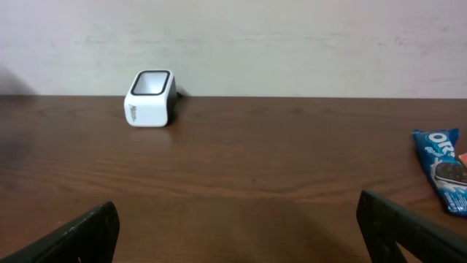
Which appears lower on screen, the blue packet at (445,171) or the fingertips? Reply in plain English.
In the image, the fingertips appear lower than the blue packet at (445,171).
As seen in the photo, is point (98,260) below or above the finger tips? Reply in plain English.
In the photo, point (98,260) is below the finger tips.
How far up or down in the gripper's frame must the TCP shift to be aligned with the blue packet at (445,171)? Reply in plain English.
It's 0.109 m down in the gripper's frame.
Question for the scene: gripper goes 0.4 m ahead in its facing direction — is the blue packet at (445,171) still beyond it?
No
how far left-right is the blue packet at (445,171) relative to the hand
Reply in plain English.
Maybe 0.286 m to the right.
